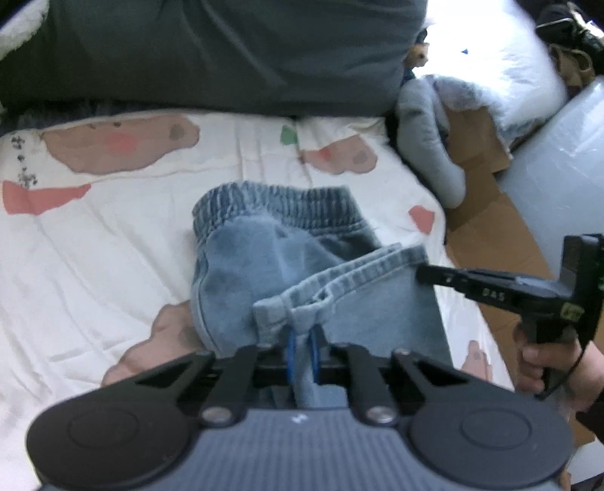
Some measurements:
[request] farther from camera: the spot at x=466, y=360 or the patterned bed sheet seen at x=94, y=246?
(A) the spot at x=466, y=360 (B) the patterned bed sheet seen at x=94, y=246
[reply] A
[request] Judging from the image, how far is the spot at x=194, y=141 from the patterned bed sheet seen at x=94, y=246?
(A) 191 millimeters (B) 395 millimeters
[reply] A
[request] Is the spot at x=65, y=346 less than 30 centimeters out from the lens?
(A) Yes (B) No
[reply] A
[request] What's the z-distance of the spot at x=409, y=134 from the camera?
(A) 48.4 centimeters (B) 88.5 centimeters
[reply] A
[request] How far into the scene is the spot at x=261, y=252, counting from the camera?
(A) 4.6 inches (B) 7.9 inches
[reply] B
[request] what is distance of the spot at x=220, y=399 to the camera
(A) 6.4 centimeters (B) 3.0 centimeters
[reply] A
